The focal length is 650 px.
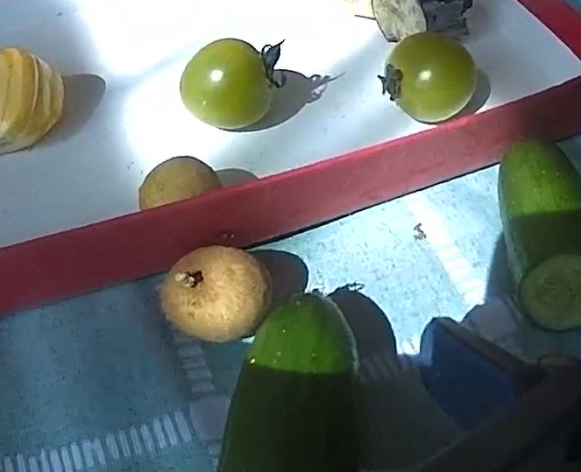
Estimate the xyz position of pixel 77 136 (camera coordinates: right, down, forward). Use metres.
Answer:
(-0.083, -0.038, 0.242)

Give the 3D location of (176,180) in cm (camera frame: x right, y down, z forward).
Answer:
(-3.5, -1.7, 19.6)

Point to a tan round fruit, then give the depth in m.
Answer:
(217, 292), 0.176 m

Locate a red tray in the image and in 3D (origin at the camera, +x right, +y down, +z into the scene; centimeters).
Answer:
(402, 180), at (3.8, -1.8, 21.6)

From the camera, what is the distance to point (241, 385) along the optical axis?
0.158 metres

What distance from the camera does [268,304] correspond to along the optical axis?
18.4cm

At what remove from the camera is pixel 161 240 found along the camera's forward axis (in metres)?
0.189

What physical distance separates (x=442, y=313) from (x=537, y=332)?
3.2cm

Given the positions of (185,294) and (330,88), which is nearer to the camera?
(185,294)

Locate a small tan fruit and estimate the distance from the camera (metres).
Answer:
(179, 185), 0.195 metres

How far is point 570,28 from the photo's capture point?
255 mm

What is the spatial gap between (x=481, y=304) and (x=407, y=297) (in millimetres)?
24

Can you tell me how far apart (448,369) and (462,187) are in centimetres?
11.9

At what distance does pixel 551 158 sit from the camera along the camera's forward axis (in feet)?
0.674

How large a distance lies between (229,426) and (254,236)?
7.0 cm

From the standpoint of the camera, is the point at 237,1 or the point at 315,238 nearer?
the point at 315,238

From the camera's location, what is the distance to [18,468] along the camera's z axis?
0.532 feet

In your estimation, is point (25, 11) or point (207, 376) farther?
point (25, 11)

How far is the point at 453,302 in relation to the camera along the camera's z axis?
0.204 m

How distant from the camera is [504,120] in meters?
0.213
